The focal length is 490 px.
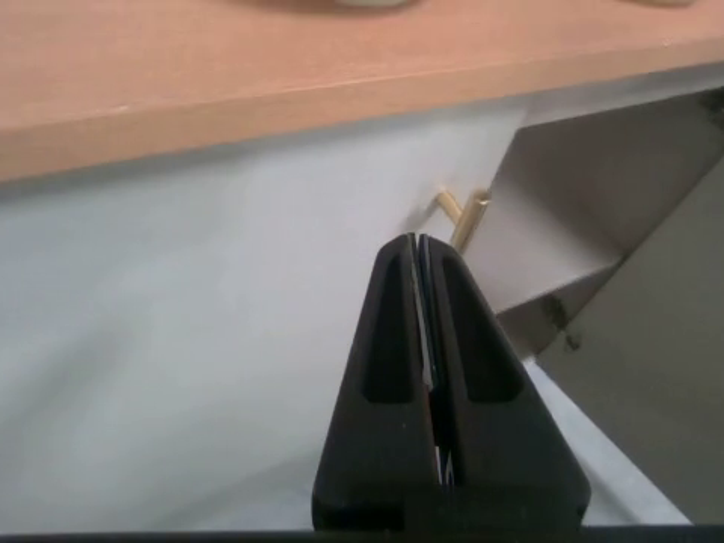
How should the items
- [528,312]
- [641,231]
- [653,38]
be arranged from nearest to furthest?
[653,38] < [641,231] < [528,312]

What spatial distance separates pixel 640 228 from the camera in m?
0.639

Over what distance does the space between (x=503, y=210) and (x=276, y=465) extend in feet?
1.458

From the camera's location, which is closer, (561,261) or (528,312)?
(561,261)

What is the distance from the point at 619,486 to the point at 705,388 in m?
0.350

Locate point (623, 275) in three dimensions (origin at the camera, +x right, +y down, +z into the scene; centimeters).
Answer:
(36.9, 0.5, 67.5)

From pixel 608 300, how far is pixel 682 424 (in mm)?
209

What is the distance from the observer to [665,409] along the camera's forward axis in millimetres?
702

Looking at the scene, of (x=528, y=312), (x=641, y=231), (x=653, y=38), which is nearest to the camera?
(x=653, y=38)

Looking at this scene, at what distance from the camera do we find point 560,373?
0.845 metres

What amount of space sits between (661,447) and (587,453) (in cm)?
20.3

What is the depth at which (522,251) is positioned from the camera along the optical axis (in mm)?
647

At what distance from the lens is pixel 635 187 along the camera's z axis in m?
0.631

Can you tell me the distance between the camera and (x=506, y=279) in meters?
0.611

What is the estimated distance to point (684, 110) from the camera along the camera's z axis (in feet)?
1.806

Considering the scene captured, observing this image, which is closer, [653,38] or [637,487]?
[653,38]

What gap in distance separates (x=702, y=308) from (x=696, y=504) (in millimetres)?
348

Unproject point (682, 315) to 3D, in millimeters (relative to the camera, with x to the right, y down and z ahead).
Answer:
(423, 59, 627)

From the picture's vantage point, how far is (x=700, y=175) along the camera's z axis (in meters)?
0.554

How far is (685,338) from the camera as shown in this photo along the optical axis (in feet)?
2.088

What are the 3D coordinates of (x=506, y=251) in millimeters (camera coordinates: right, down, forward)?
(190, -27, 641)

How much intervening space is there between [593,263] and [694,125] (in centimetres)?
20.3
